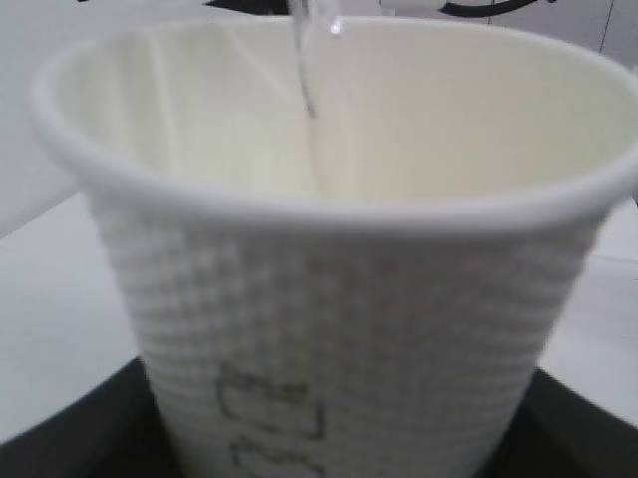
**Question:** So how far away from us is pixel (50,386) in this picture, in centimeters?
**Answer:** Depth: 31.7 centimeters.

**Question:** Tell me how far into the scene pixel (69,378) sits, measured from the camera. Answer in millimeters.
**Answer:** The depth is 323 millimeters.

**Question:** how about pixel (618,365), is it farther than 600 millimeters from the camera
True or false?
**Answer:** false

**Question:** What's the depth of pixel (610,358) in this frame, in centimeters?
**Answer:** Around 34.1 centimeters.

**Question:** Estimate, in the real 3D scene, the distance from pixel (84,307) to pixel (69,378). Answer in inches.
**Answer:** They're about 3.0 inches apart.

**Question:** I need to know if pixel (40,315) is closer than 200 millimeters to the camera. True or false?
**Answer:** false

